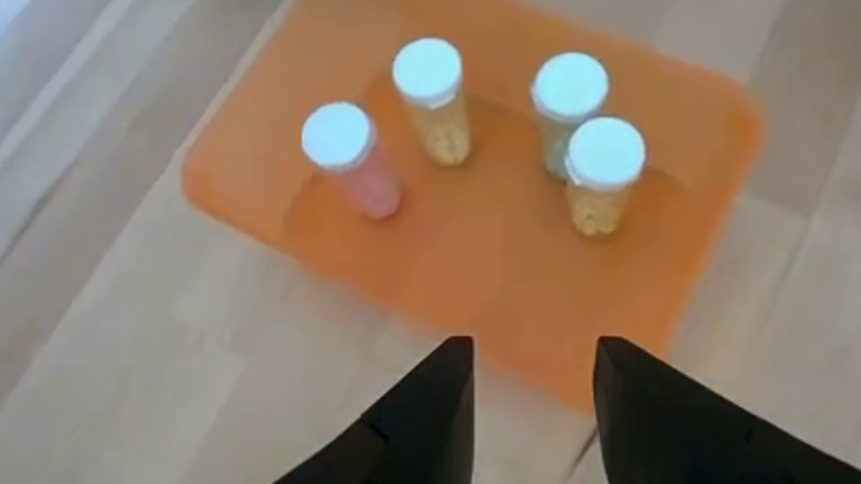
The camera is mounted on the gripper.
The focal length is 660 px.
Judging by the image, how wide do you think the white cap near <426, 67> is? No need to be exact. Somewhere near 26 millimetres.
